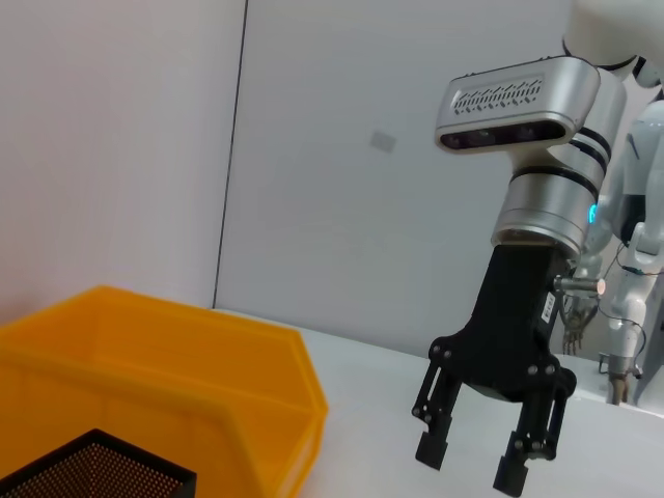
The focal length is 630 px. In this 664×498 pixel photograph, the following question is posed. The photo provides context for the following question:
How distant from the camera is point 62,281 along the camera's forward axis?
1.861 ft

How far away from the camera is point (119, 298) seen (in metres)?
0.528

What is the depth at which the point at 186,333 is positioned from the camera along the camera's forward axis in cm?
52.0

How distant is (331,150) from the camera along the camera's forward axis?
31.31 inches

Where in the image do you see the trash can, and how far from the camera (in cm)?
(156, 363), 53.1 cm

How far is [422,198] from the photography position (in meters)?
0.775

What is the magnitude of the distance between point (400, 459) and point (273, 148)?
0.426 meters

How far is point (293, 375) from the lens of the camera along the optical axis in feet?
1.657

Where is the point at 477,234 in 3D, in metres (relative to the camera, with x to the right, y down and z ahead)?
(0.186, -0.020, 0.767)

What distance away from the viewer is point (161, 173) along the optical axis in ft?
2.249

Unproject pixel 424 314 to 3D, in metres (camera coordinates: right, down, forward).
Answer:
(0.128, 0.080, 0.802)

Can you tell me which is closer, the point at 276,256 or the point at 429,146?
the point at 429,146

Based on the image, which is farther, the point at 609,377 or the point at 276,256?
the point at 609,377

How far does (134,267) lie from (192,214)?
0.123m

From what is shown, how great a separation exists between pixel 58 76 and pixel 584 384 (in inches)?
74.96

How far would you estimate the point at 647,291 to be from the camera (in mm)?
1765

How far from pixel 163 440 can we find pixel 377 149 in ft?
1.576

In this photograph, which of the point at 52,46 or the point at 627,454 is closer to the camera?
the point at 52,46
